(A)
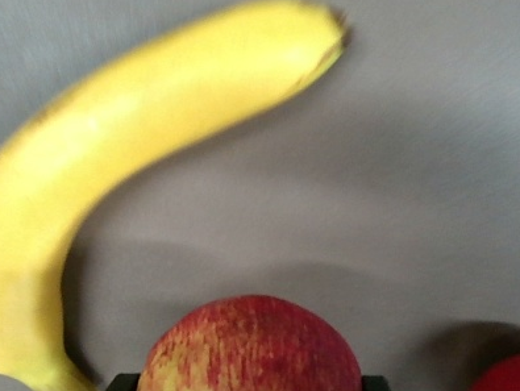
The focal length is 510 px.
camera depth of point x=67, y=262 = 214mm
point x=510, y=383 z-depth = 191mm
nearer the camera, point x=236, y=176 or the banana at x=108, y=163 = the banana at x=108, y=163
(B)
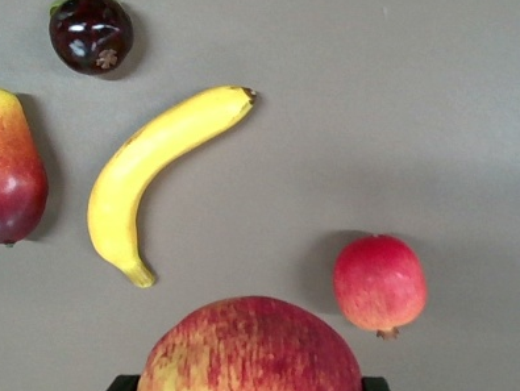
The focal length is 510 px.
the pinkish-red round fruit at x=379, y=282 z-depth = 384mm
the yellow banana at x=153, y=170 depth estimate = 412mm
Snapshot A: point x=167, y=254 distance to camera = 214mm
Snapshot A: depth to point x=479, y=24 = 197mm
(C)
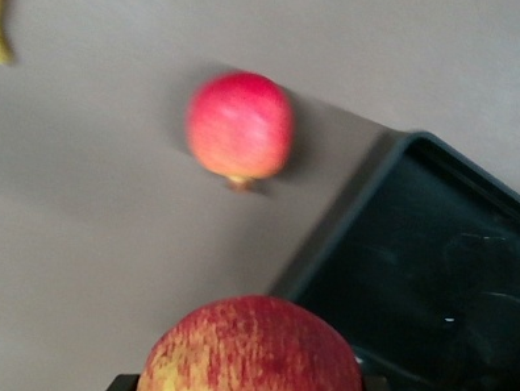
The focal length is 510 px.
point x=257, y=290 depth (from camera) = 452mm
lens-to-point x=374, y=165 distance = 418mm
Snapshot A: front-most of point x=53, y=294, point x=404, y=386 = point x=53, y=294
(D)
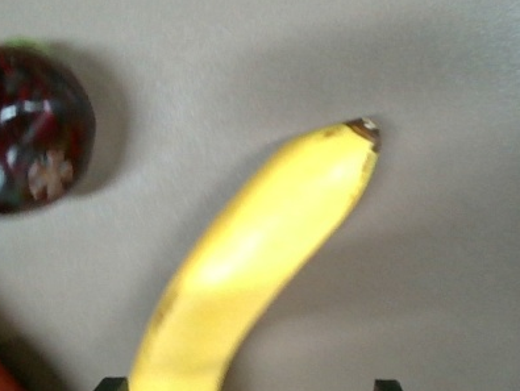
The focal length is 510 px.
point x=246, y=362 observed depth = 229mm
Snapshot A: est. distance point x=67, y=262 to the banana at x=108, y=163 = 67mm
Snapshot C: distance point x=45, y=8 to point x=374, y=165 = 286mm
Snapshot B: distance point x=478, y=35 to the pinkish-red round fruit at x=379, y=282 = 228mm
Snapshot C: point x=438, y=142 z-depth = 310mm
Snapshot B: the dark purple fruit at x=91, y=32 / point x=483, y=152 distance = 335mm
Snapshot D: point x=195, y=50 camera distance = 208mm
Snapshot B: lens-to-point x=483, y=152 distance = 441mm
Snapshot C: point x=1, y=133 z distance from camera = 433mm
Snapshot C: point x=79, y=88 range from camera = 419mm
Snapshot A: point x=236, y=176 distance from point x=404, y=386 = 123mm
